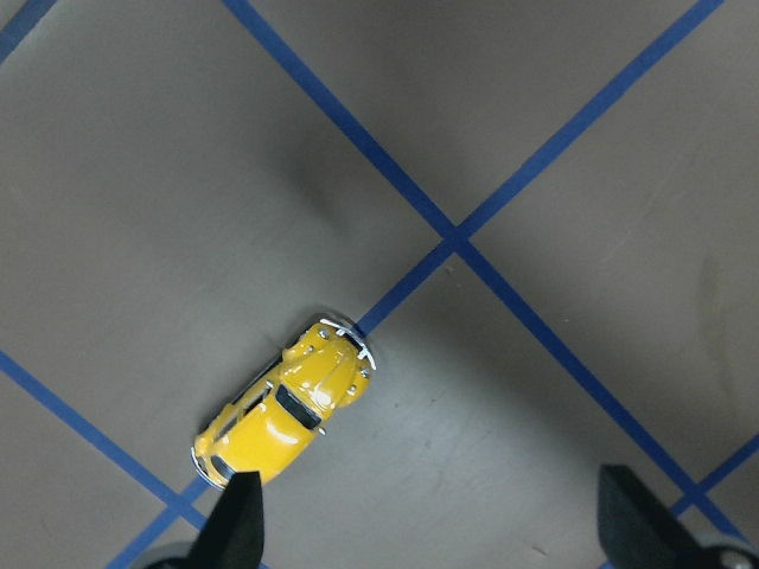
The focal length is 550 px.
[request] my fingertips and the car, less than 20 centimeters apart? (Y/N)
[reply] Y.
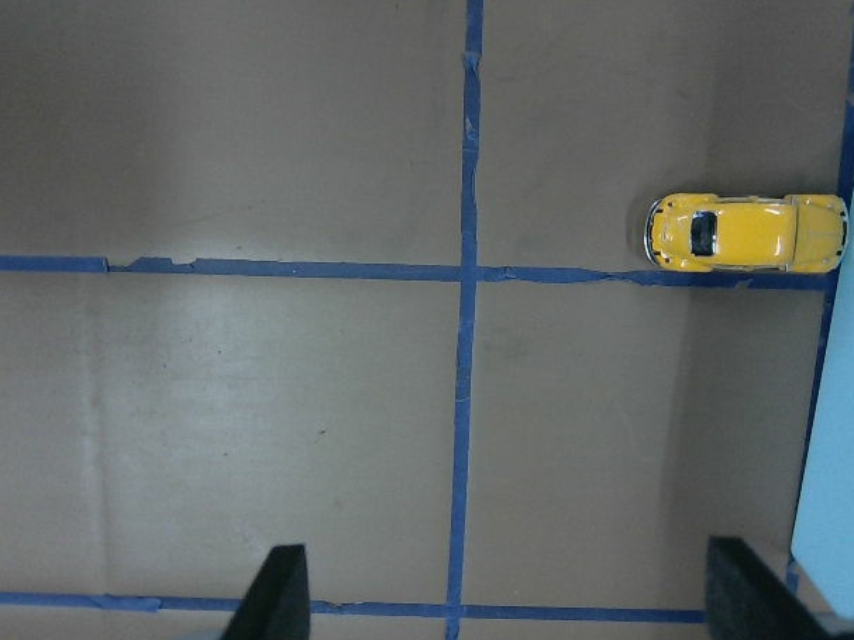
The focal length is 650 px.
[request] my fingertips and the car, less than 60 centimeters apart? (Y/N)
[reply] Y.
